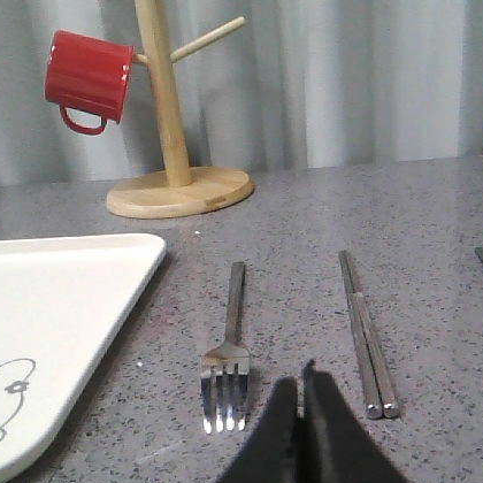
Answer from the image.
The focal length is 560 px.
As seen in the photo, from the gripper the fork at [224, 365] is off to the left.
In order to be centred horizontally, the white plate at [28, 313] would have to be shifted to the right.
